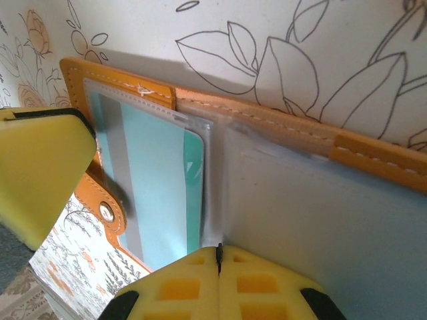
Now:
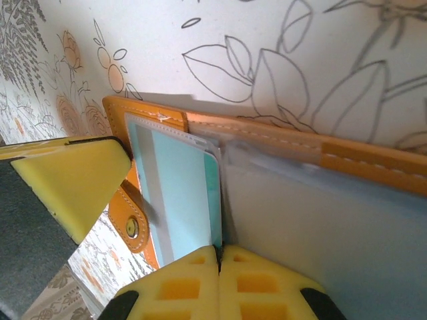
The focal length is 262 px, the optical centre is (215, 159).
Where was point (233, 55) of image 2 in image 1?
[235, 42]
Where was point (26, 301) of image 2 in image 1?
out of view
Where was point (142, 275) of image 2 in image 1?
[120, 276]
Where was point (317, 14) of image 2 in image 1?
[334, 1]
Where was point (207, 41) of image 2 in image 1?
[206, 27]
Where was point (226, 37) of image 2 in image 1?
[228, 23]
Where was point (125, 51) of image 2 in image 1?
[105, 36]
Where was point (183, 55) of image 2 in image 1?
[176, 41]
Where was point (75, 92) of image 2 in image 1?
[42, 81]
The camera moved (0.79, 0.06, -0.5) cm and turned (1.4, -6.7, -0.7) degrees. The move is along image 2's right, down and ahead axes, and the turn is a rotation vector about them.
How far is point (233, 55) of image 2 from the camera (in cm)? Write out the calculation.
In image 1: (235, 42)
Lens distortion: small
Corrected for the turn = (235, 42) rotated by (-1.4, 6.7, 0.7) degrees = (267, 48)
Shift in x = 267 - 233 = 34 px
Pixels from centre = 267 - 215 = 52 px
Depth = (focal length × move right - pixels from centre × move ahead) / shift = (262 × 0.79 - 52 × (-0.5)) / 34 = (206.98 - (-26)) / 34 = 232.98 / 34 = 6.9 cm
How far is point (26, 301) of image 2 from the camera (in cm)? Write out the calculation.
In image 1: out of view, so can't triangulate
Depth by eye ≈ 8.7 cm
